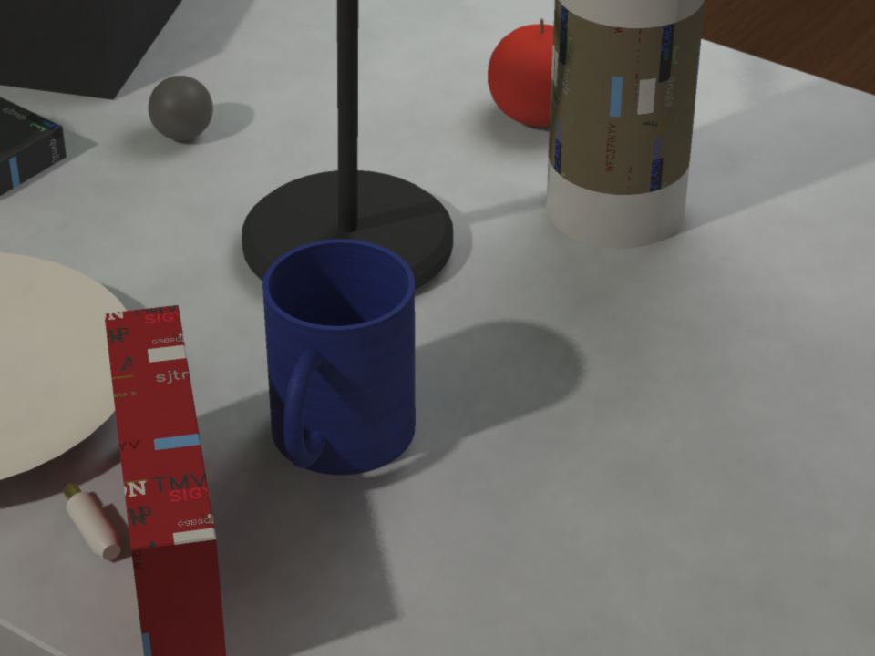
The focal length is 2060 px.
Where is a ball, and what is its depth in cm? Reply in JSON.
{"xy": [180, 107], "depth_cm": 134.3}
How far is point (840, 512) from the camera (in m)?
1.088
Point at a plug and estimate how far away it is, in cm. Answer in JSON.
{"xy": [92, 522], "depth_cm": 105.9}
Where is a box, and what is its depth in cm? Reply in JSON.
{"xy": [165, 486], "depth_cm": 96.7}
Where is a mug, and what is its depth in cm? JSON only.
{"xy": [341, 367], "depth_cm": 106.5}
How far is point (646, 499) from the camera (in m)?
1.096
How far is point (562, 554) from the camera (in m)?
1.063
